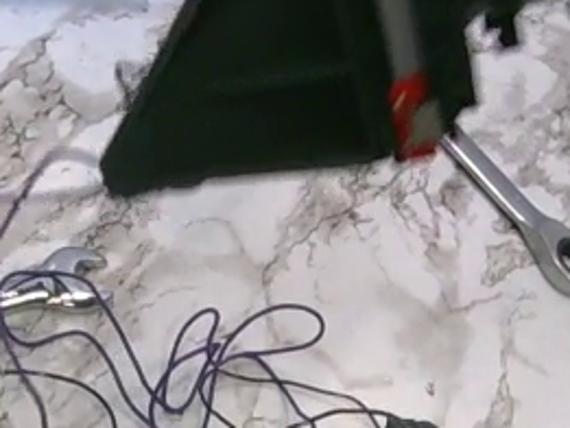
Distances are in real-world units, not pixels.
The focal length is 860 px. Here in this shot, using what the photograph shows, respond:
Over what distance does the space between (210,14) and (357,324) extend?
21.0 centimetres

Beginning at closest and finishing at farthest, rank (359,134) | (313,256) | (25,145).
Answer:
(359,134) → (25,145) → (313,256)

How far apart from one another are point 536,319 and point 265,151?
263 millimetres

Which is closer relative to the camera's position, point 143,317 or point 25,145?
point 143,317

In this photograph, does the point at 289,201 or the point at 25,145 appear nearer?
the point at 25,145

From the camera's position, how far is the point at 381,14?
0.192 metres

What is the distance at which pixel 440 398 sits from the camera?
15.12 inches

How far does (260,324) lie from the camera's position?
14.48 inches

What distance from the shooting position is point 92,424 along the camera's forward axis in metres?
0.306

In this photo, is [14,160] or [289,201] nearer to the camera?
[14,160]

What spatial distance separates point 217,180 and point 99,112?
184 millimetres

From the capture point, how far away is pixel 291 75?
214 millimetres

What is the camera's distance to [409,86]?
0.196 m

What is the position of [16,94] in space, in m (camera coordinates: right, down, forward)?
(-0.122, -0.053, 0.390)

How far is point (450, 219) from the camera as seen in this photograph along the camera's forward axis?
46.3 cm

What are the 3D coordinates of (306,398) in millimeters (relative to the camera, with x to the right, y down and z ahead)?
(9, 77, 354)

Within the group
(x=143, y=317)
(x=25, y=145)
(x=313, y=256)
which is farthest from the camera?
(x=313, y=256)

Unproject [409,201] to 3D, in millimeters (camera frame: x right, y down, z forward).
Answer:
(64, -5, 457)

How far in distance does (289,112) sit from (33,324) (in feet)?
0.511

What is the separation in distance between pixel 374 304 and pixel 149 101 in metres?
0.204

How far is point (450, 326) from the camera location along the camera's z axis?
0.415m

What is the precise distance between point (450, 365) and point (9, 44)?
255 mm

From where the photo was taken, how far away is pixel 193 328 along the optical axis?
35.1 centimetres
